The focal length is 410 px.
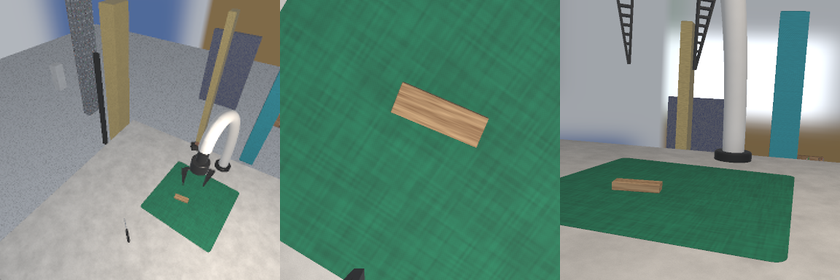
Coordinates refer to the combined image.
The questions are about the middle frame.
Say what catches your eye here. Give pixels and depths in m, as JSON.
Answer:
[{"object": "block", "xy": [439, 114], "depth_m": 0.321}]

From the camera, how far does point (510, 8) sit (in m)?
0.317

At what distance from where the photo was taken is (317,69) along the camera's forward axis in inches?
13.29

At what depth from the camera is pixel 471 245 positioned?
348mm

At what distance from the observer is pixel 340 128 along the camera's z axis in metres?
0.343

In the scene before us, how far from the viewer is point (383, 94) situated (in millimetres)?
336
